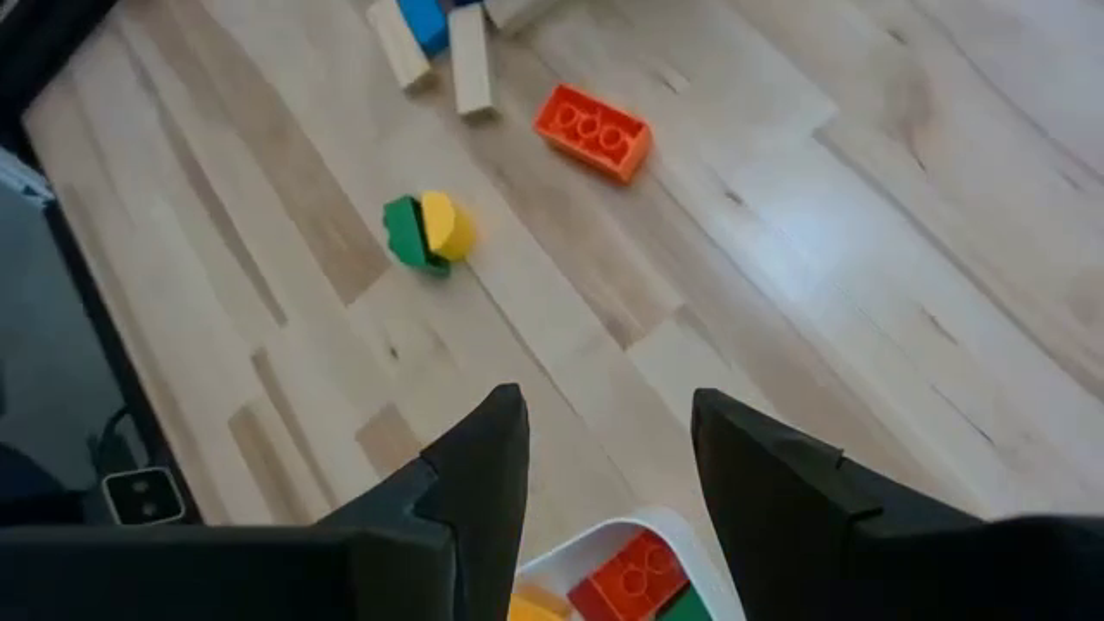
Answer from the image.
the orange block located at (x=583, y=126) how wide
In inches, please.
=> 1.4
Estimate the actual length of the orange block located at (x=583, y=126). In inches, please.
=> 2.7
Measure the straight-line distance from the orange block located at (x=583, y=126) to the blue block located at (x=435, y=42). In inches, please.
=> 5.4
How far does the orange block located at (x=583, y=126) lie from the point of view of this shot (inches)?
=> 13.0
